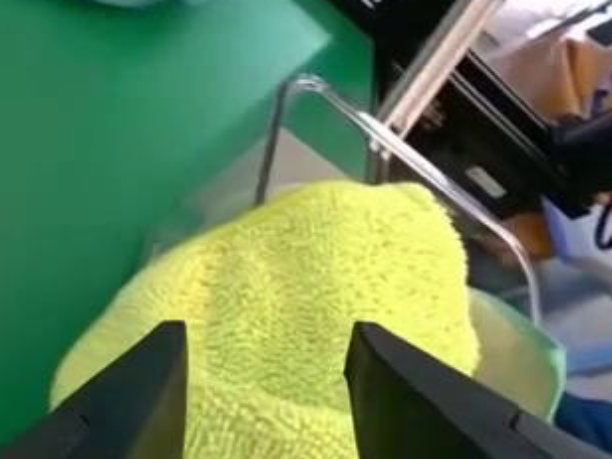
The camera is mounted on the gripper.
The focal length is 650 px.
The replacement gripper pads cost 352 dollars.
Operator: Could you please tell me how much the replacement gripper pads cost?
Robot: The replacement gripper pads cost 352 dollars.
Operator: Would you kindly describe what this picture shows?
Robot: A fuzzy yellow-green cloth lies in front of a bent metal wire handle, with two dark gripper fingers at the bottom edge, a green surface on the left and blurry clutter on the right.
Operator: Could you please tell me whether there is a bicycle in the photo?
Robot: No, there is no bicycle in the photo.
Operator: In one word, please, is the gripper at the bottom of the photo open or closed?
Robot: Open
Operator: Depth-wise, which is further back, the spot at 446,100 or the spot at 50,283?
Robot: The spot at 446,100.
